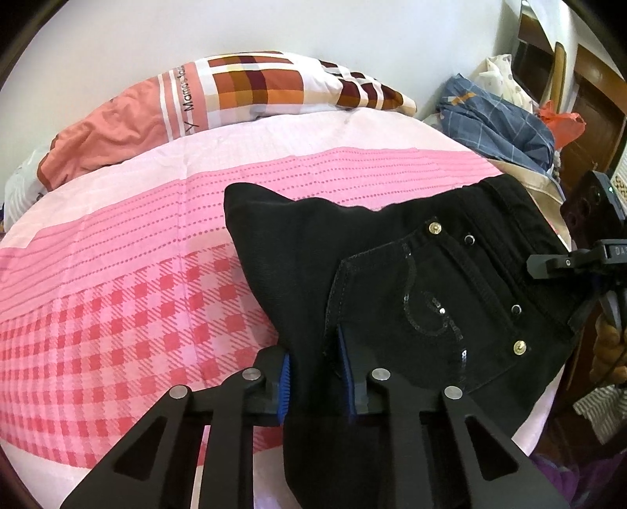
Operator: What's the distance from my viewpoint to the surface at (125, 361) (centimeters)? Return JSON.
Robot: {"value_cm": 13}
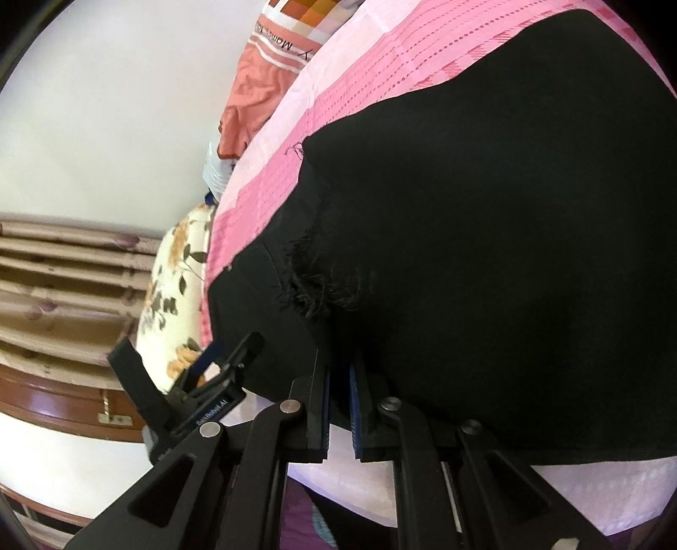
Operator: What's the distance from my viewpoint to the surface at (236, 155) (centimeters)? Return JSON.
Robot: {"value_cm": 53}
